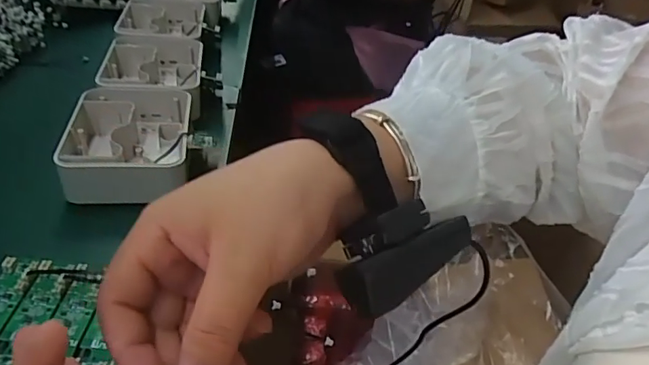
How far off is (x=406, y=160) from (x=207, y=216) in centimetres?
10.8

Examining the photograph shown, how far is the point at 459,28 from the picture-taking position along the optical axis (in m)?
2.123

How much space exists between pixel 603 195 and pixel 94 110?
0.418 meters

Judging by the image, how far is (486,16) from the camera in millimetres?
2152

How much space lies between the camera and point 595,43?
1.016 feet

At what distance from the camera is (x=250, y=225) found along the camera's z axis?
216 millimetres

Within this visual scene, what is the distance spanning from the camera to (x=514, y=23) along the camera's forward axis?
7.321 ft

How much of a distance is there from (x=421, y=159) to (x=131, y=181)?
241mm

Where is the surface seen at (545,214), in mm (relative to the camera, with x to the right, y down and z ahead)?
(153, 22, 346)

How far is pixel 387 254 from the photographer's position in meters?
0.238

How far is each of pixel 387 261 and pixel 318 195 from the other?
0.047 metres

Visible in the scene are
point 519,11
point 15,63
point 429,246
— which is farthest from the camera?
point 519,11

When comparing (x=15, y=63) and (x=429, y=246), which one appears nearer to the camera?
(x=429, y=246)

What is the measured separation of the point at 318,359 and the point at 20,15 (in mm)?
643

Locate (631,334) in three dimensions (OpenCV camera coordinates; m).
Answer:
(0.135, 0.067, 0.220)

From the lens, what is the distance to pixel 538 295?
692mm

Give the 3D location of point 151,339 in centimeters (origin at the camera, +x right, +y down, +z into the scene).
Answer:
(-7.7, 7.0, 22.2)

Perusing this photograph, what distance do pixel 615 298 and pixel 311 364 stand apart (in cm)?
65.4

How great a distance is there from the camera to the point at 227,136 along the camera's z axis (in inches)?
20.80

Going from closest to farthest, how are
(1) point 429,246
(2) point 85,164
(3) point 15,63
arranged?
1. (1) point 429,246
2. (2) point 85,164
3. (3) point 15,63

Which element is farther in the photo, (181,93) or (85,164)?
(181,93)

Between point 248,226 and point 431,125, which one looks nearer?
point 248,226

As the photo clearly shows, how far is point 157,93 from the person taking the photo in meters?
0.483
